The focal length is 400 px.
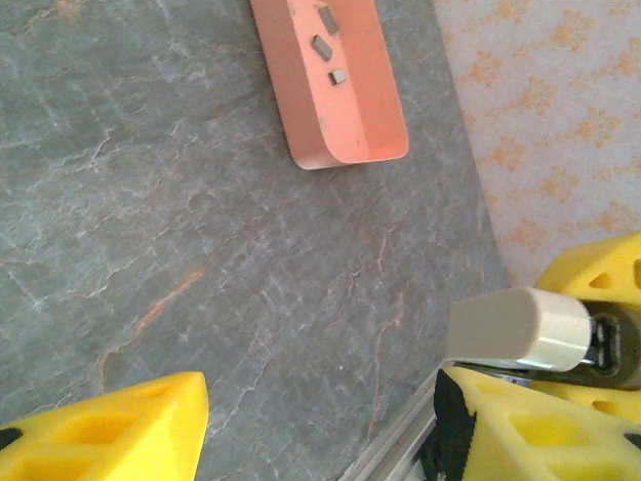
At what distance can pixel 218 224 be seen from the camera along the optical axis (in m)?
0.27

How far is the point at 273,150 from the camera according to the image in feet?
1.05

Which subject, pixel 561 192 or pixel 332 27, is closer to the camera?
pixel 332 27

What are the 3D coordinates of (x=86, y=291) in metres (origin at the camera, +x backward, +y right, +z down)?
(-0.205, -0.121, 0.026)

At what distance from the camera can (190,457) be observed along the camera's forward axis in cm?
8.5

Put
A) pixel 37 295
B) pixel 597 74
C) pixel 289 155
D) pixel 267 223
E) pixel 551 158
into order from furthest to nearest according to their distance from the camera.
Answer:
1. pixel 551 158
2. pixel 597 74
3. pixel 289 155
4. pixel 267 223
5. pixel 37 295

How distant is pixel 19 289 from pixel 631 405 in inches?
9.42

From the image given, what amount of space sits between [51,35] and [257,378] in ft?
0.78

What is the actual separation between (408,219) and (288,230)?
0.19 m

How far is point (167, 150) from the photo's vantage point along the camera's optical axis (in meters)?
0.25

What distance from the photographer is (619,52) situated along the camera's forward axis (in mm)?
540

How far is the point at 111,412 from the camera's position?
71 millimetres

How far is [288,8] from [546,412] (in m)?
0.30

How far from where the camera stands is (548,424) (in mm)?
70

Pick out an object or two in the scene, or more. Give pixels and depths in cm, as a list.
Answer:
- stapler (520,325): 11.2 cm
- salmon-pink tray (356,116): 41.1 cm

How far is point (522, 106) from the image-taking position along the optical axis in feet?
2.05

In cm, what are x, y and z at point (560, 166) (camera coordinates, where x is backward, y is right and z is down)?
(-61.1, 36.4, -11.2)

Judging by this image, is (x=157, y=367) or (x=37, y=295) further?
(x=157, y=367)
